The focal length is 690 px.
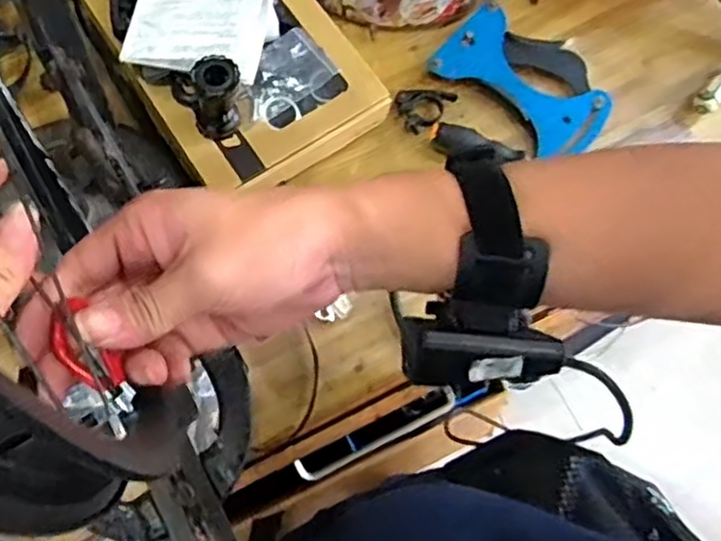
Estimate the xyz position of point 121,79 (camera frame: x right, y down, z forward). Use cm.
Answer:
(-28.1, -22.5, 76.2)

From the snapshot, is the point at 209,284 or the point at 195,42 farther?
the point at 195,42

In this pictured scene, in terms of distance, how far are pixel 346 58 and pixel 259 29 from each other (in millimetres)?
106

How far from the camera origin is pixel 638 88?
88.8 cm

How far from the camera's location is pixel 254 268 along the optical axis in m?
0.28

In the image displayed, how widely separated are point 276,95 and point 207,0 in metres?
0.12

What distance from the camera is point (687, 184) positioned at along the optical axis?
29.9cm

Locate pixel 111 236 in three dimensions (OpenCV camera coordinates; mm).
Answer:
(-108, -15, 288)

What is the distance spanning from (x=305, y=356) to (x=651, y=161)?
18.07 inches

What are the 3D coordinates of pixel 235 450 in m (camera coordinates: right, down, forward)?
(-0.064, 0.088, 0.349)

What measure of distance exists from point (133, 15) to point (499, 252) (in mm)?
556

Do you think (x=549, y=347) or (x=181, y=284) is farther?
(x=549, y=347)

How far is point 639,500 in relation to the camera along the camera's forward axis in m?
0.49

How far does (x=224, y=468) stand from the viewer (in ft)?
1.14

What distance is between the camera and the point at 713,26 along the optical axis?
2.876 feet

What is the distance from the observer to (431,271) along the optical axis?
0.31 meters

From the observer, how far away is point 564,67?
834mm

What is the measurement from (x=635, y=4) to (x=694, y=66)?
0.10 meters

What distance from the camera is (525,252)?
308 millimetres

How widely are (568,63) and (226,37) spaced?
1.345ft

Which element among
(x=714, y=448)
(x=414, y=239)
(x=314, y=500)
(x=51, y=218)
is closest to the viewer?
(x=414, y=239)

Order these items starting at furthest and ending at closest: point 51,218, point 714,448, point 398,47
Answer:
point 714,448
point 398,47
point 51,218

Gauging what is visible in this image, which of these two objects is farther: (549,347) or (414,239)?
(549,347)
